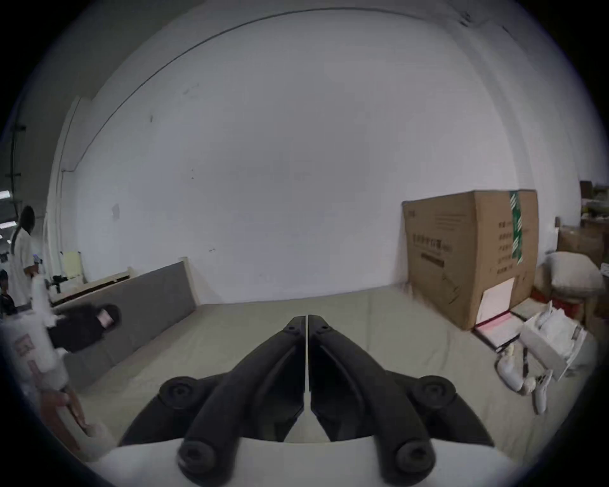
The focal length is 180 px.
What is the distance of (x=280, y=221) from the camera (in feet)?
3.472

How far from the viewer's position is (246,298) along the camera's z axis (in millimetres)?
1153

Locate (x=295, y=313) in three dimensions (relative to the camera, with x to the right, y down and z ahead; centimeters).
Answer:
(-4.9, 36.7, 90.8)

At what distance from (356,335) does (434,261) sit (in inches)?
19.23

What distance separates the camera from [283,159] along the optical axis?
3.290 ft

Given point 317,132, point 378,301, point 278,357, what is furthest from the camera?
point 317,132

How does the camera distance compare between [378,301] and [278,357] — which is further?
[378,301]

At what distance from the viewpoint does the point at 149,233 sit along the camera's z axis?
3.906 ft

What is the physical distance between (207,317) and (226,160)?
1.014 meters

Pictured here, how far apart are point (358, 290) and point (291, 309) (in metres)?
0.425

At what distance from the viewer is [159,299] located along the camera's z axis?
0.821 meters

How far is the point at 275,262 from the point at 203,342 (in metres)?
0.619

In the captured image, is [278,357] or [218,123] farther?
[218,123]

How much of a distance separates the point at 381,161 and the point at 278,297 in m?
1.062

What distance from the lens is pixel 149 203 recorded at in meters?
1.156

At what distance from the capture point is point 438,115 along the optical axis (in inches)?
32.36

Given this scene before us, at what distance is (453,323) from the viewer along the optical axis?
1.636 ft

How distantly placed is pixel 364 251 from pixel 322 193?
422mm

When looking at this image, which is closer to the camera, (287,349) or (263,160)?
(287,349)

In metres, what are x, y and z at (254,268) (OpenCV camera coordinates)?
(-0.321, 0.155, 1.117)

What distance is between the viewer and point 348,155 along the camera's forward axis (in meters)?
0.959

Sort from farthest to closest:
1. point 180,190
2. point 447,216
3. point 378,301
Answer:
point 180,190 > point 378,301 > point 447,216

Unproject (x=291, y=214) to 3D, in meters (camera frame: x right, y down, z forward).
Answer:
(-0.078, -0.174, 1.045)
